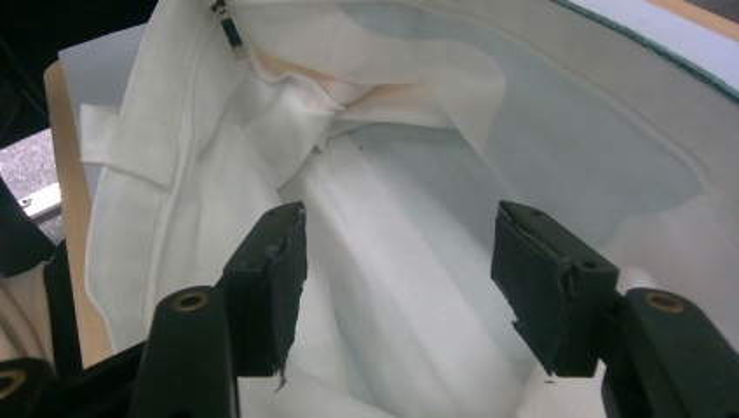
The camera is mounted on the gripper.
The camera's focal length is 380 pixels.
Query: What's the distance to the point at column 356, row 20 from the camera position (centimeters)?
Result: 20.9 cm
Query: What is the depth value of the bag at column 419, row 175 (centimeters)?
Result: 25.8 cm
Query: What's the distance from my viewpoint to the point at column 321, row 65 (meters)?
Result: 0.233 m
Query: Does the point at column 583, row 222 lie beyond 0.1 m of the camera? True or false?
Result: True
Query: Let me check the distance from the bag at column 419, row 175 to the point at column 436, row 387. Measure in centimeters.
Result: 13.3 cm
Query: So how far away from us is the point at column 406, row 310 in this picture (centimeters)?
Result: 20.9 cm
